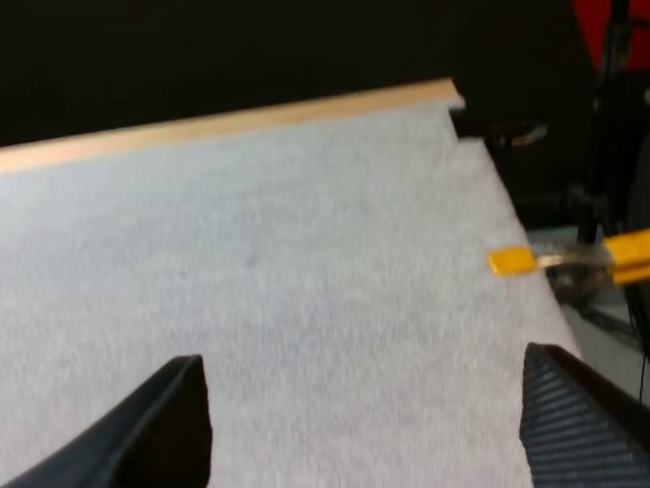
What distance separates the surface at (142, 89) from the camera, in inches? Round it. 31 in
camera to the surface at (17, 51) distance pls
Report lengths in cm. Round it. 79 cm
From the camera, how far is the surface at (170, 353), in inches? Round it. 19 in
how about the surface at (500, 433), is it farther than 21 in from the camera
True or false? false
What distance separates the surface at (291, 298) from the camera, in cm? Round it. 51 cm
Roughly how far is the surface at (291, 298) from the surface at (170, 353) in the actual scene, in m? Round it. 0.11 m
